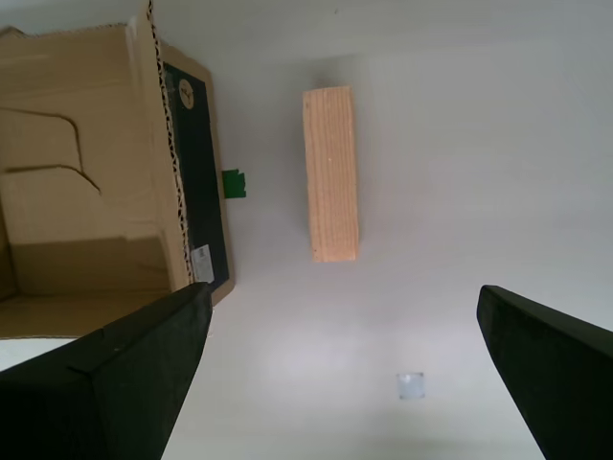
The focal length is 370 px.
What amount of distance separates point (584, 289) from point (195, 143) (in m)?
0.337

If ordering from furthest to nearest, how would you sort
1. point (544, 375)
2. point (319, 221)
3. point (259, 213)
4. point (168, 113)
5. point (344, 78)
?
point (259, 213)
point (344, 78)
point (319, 221)
point (168, 113)
point (544, 375)

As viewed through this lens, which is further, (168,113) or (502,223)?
(502,223)

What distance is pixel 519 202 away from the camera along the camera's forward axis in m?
0.305

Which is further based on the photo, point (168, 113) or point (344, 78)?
point (344, 78)

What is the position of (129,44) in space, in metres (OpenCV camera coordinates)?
(-0.107, -0.109, 0.211)

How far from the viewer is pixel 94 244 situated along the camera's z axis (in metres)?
0.355

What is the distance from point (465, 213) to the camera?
12.31 inches

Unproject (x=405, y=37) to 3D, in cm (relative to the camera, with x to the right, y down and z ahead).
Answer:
(7.2, -15.8, 29.7)

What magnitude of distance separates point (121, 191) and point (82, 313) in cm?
11.3

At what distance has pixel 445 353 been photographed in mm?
333

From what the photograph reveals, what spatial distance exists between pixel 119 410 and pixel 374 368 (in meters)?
0.308

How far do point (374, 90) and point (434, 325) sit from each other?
0.685 ft

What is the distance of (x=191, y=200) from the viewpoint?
27.2cm

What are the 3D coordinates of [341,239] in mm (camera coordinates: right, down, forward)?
(19, 4, 273)

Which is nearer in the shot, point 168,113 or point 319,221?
point 168,113

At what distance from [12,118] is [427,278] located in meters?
0.412

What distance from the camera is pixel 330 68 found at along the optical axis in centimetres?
30.9

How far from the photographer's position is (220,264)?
1.048 ft

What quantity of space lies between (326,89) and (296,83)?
69 millimetres

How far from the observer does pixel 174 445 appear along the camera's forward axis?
39.3 cm

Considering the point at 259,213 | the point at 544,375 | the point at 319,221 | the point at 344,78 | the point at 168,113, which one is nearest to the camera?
the point at 544,375

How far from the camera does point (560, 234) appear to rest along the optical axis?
0.304 meters
